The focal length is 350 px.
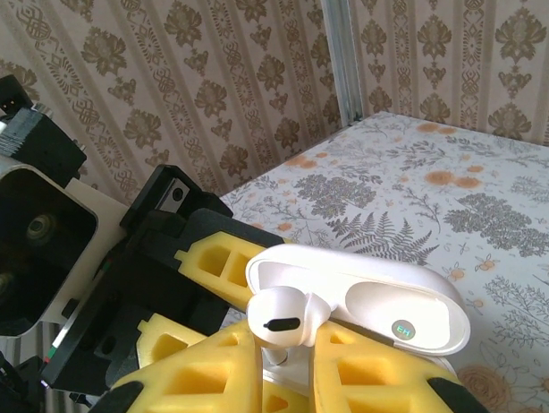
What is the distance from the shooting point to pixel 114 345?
4.83 inches

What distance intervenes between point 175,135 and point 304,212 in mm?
298

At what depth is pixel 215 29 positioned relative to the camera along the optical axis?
25.12 inches

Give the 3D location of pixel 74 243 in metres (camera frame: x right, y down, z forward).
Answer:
(-0.061, 0.011, 0.107)

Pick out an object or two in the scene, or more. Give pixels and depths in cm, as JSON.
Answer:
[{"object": "case lid", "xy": [375, 296], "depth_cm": 8.8}]

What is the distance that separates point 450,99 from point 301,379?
0.674m

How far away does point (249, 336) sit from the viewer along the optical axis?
8.2cm

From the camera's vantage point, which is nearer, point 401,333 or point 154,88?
point 401,333

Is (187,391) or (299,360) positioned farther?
(299,360)

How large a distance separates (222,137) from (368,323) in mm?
666

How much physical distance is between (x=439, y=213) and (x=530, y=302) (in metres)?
0.163

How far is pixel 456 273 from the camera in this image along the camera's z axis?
38.6cm

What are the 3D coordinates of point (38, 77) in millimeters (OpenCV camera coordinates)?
(-358, -195, 529)

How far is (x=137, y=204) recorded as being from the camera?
5.84 inches

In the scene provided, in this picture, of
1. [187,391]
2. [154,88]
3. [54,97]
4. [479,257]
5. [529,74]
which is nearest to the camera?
[187,391]

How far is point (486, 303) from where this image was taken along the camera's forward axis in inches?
13.67

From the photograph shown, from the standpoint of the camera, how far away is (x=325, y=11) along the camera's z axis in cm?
73.3

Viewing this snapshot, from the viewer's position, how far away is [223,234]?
5.03 inches
